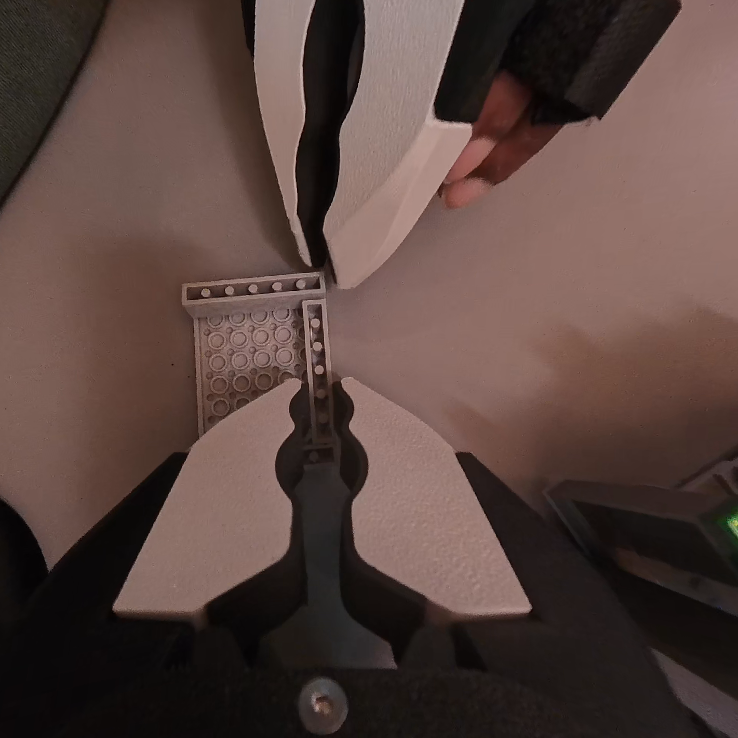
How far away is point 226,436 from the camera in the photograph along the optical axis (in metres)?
0.096

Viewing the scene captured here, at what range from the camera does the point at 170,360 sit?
0.150 metres

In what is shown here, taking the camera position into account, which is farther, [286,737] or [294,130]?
[294,130]

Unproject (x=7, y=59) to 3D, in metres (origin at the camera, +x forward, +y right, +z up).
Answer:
(0.144, -0.127, 0.107)

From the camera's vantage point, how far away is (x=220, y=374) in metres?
0.145

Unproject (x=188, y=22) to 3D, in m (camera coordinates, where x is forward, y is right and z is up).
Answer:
(0.181, -0.076, 0.141)

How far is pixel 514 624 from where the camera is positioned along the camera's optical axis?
61 millimetres

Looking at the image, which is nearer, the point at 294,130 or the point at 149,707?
the point at 149,707

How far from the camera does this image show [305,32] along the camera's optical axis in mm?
106

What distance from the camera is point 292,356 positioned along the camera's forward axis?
148 mm

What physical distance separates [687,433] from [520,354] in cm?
6.2

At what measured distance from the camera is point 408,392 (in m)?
0.153

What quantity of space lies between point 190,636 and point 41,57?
0.205 meters

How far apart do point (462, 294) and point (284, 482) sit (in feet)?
0.334

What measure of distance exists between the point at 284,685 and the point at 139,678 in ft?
0.066

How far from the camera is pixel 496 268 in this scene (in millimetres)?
165

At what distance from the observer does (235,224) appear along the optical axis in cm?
16.3

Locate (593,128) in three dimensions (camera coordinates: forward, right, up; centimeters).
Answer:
(17.9, 8.2, 8.8)

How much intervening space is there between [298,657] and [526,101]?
17.0cm

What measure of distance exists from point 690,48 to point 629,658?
22.2 cm
